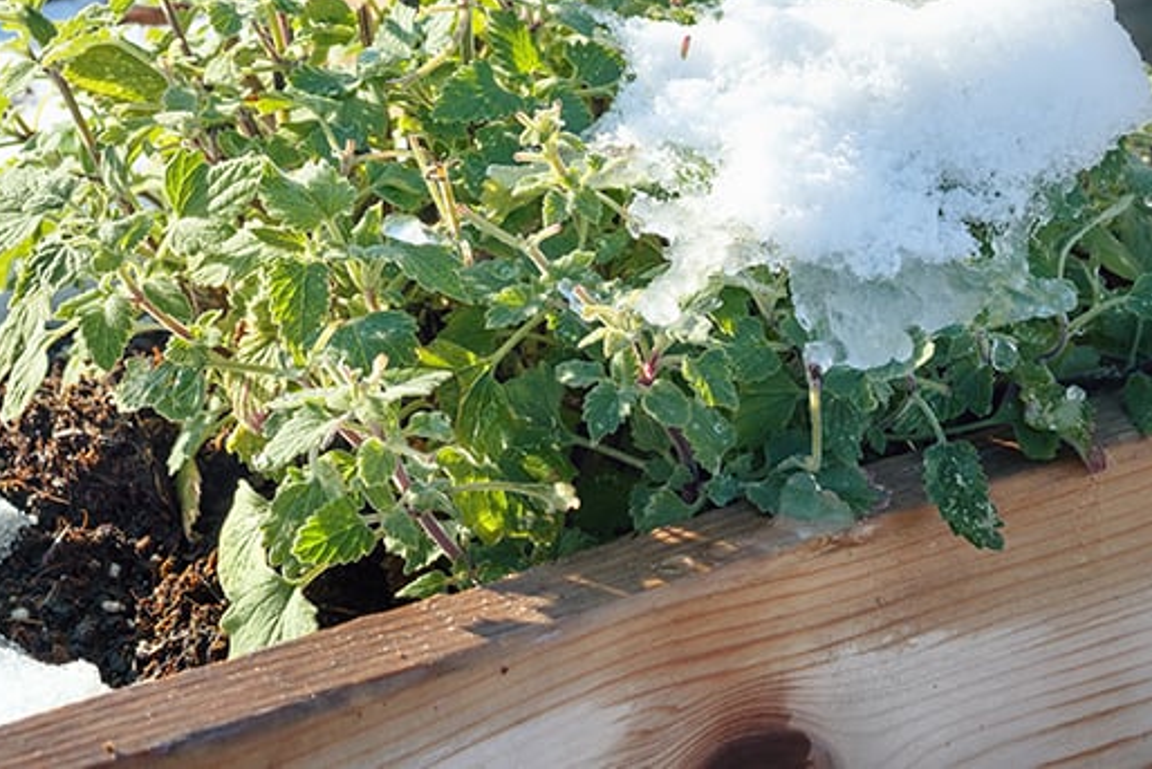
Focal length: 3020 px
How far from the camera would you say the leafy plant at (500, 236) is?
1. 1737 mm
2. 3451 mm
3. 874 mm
3
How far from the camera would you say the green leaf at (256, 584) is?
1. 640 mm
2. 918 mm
2
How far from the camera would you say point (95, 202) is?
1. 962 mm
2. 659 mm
1
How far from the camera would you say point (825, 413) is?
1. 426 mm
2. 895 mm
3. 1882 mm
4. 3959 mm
2
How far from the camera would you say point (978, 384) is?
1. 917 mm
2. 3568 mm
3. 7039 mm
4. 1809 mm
1
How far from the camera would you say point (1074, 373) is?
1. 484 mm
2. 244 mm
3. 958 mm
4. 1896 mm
3
